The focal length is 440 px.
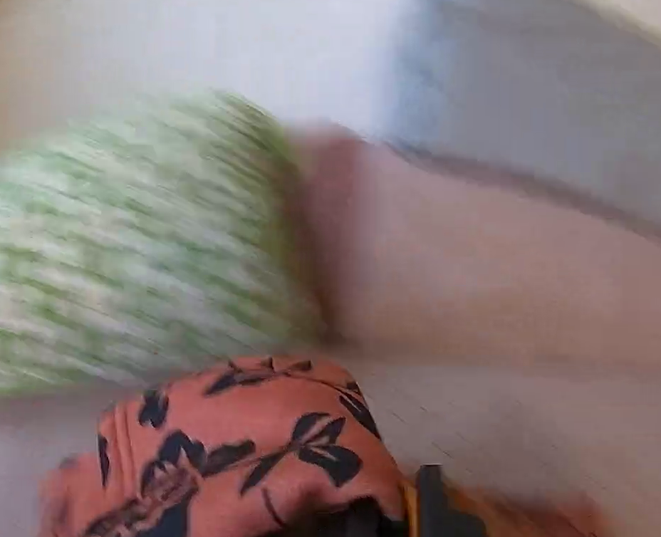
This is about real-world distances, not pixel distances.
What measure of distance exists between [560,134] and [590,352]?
348 millimetres

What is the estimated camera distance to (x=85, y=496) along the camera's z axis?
128mm

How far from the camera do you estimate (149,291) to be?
0.39 meters

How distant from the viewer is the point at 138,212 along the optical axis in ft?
1.31

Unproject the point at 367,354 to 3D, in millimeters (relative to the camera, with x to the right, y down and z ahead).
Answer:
(46, 108, 535)

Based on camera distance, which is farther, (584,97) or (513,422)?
(584,97)

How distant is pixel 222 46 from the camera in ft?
2.27

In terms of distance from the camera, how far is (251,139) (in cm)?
56.2

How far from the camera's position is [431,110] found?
607mm

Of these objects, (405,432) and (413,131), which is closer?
(405,432)

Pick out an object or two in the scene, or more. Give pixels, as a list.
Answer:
- garment [227,461]

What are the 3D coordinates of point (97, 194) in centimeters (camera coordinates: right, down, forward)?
(-23.9, -8.6, 39.6)

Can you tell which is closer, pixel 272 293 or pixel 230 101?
pixel 272 293

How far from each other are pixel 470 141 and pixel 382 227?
207mm

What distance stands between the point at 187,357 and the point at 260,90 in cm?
50.9

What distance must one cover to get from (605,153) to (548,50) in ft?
0.65

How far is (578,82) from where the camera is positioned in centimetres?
56.7

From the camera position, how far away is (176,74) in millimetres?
714
